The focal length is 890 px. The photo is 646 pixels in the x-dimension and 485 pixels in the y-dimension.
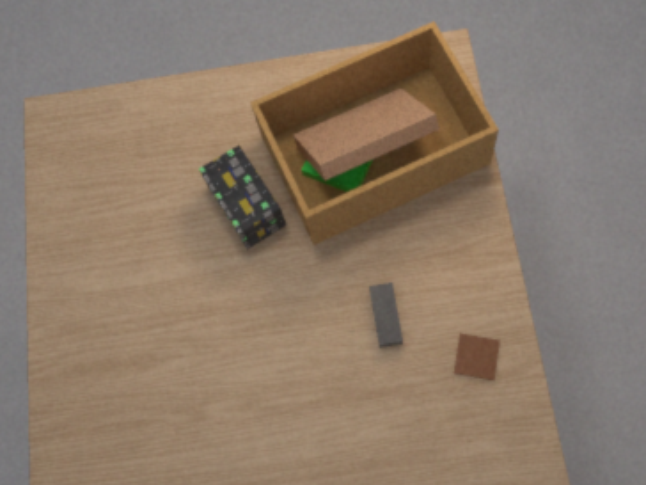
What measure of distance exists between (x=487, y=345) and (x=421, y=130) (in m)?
0.323

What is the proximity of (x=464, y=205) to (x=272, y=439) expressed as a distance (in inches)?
17.53

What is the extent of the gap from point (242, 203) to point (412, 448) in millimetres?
421

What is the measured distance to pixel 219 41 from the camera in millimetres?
2406

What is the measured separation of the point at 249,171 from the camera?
1.311 m

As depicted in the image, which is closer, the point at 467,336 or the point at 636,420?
the point at 467,336

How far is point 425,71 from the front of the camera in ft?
4.658

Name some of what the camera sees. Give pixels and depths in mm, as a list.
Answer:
- block [386, 315]: 1278 mm
- tile [476, 356]: 1266 mm
- box [244, 196]: 1299 mm

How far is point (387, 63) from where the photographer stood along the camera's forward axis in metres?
1.349

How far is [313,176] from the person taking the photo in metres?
1.364

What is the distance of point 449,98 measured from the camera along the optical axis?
138.7cm

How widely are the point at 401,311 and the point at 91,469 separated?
491mm

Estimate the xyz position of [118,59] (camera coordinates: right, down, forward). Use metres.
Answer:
(-0.556, -0.496, 2.414)

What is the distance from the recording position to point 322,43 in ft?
7.804

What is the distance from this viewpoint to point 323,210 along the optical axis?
123.6 cm

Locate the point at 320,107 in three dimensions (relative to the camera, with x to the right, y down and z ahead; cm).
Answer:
(-0.4, -21.0, 138.4)

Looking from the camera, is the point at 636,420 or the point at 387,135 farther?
the point at 636,420
